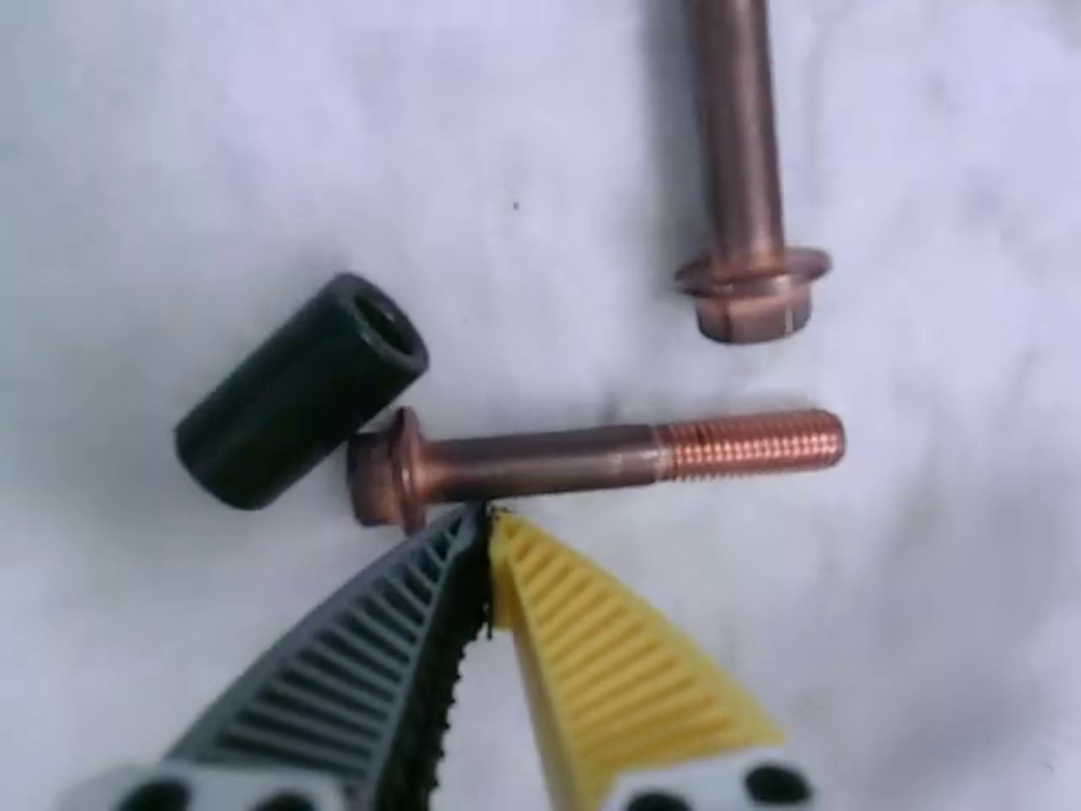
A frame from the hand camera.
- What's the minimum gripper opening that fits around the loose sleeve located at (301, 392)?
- It's about 18 millimetres across.
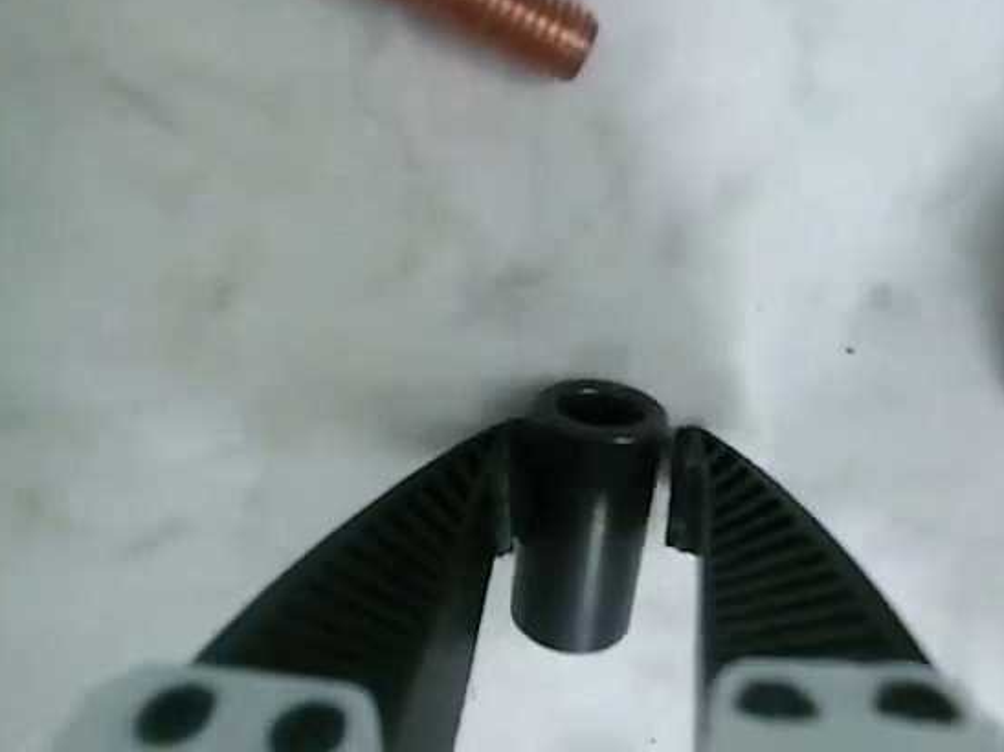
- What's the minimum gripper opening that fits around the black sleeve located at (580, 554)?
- It's about 21 millimetres across.
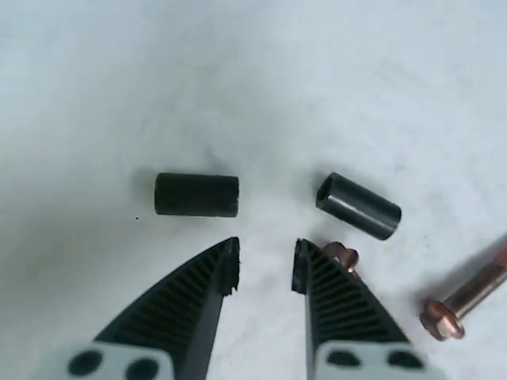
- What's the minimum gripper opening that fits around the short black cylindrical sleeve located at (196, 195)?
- It's about 17 millimetres across.
